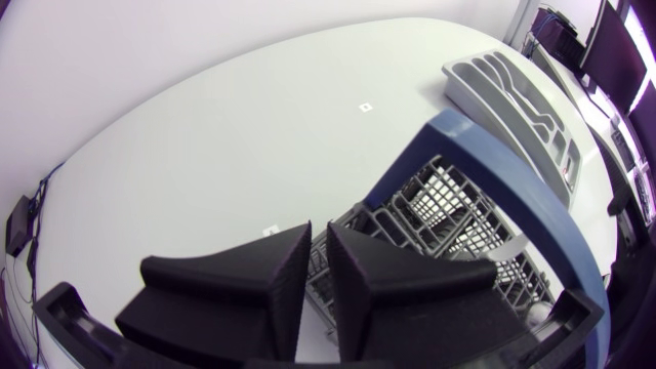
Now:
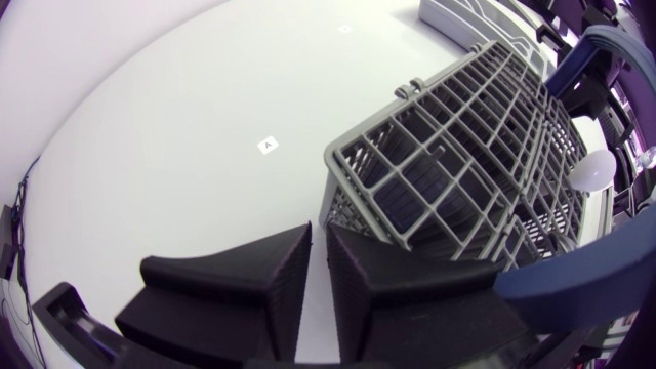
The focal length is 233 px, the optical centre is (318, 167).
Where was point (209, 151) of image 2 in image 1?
[222, 222]
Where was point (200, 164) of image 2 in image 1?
[213, 232]
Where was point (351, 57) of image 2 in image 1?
[364, 143]
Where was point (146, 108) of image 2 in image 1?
[169, 159]
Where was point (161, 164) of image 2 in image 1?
[180, 221]
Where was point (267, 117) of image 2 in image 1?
[276, 200]
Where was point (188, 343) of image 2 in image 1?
on the gripper
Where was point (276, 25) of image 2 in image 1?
[299, 91]
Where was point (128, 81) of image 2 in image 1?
[155, 121]
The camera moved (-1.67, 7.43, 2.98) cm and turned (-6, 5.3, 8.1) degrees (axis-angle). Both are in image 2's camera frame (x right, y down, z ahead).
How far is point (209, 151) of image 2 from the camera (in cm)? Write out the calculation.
Same point in image 1: (222, 222)
Lens distortion: too large to triangulate
Estimated depth ≈ 22.7 cm
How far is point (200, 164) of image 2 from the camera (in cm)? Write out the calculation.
Same point in image 1: (213, 232)
Lens distortion: too large to triangulate
Estimated depth ≈ 22.1 cm
